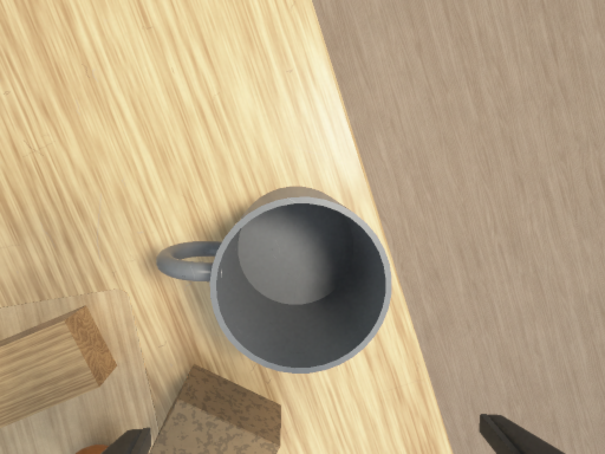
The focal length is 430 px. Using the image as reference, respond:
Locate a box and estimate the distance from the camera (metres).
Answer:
(219,419), 0.268 metres

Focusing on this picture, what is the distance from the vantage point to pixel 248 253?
0.980 feet

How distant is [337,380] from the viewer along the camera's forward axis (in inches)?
12.59

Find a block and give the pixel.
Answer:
(51, 364)

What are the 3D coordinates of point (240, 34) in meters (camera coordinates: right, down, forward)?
(-0.041, -0.127, 0.282)

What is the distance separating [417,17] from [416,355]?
0.970 metres

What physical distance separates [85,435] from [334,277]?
219 millimetres

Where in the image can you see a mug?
(293,280)

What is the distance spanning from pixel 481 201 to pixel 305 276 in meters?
0.948

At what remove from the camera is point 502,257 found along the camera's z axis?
1.145 meters

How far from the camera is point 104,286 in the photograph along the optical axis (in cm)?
30.2

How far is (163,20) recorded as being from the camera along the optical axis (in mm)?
278

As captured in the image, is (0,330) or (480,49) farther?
(480,49)

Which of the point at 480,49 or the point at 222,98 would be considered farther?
the point at 480,49

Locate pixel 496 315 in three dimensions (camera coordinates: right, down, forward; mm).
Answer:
(532, 241, 1168)

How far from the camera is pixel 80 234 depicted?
296 mm

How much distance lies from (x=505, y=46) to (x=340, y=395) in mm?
1056

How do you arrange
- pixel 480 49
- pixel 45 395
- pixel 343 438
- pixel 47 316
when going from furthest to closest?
pixel 480 49 → pixel 343 438 → pixel 47 316 → pixel 45 395

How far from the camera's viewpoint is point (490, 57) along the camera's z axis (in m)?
1.069

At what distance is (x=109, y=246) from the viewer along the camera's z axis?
298mm
